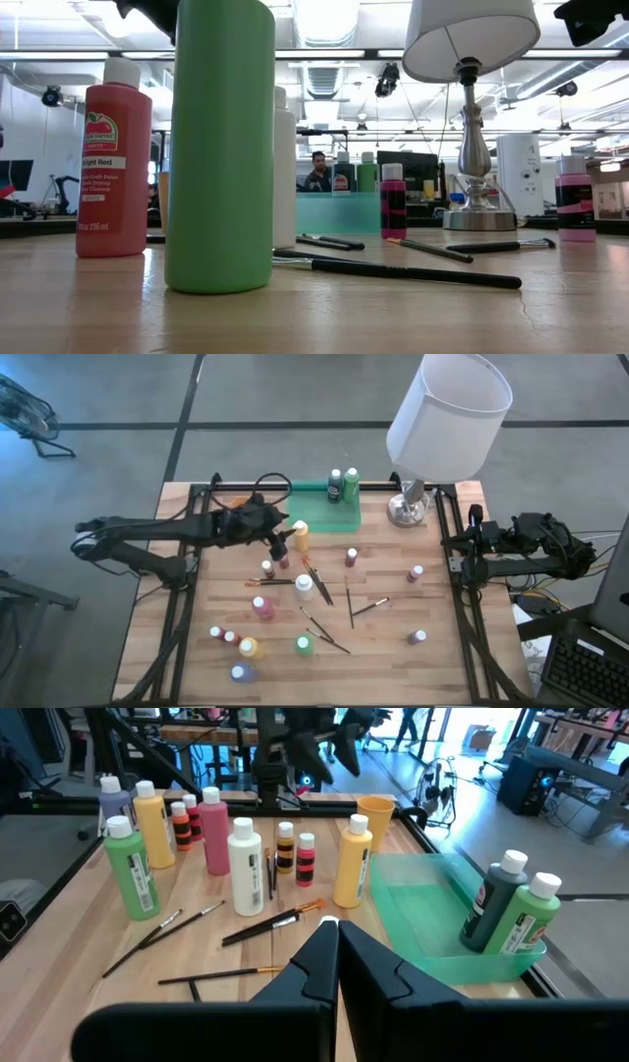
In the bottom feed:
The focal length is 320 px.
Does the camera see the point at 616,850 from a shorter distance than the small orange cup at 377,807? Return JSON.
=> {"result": false}
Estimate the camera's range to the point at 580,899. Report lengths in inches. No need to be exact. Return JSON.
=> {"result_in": 81}
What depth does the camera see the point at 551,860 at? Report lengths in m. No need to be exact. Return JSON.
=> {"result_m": 2.45}
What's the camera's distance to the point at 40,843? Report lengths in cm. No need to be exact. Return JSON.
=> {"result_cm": 217}
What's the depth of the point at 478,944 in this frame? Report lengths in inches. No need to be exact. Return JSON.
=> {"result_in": 19}
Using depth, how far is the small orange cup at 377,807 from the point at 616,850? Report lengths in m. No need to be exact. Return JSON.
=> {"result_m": 3.10}
